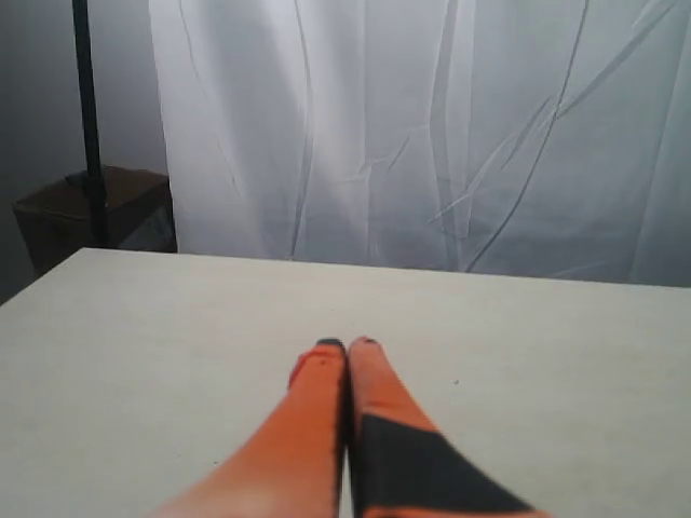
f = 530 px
camera-nearest of pixel (x=147, y=341) and pixel (x=199, y=249) ... pixel (x=147, y=341)
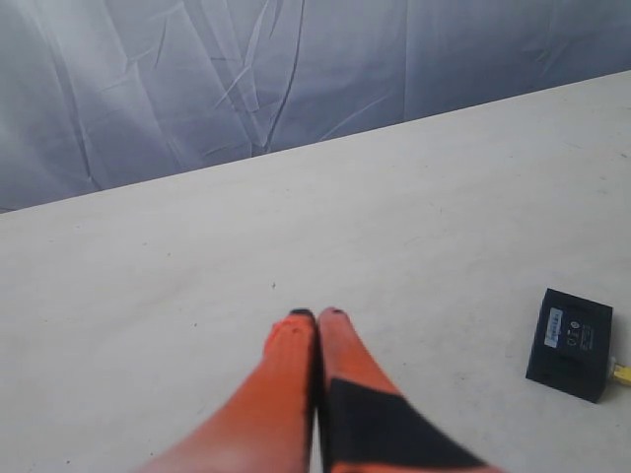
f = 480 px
camera-nearest of pixel (x=318, y=25) and pixel (x=205, y=384) ... pixel (x=205, y=384)
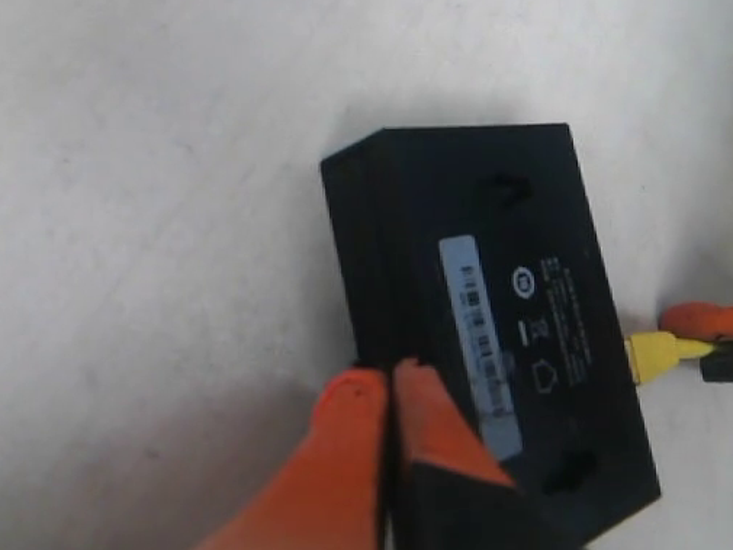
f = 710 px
camera-nearest of pixel (x=637, y=148) and pixel (x=418, y=385) ... pixel (x=418, y=385)
